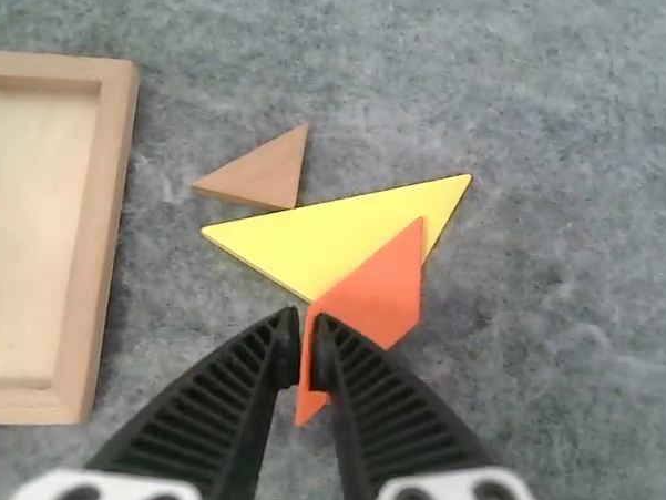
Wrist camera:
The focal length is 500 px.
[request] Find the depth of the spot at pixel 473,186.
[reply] 0.185 m
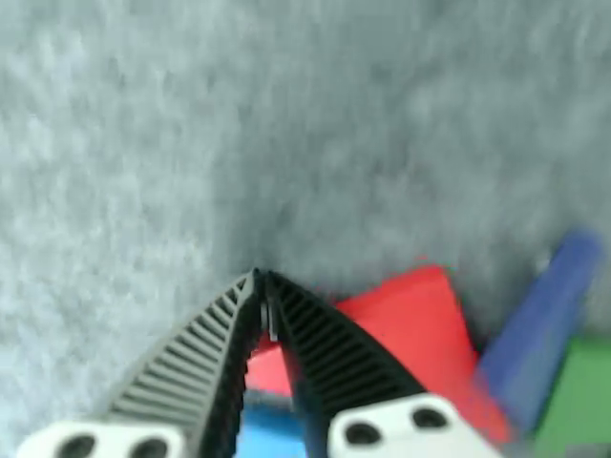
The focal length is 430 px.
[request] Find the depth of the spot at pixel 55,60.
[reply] 0.094 m
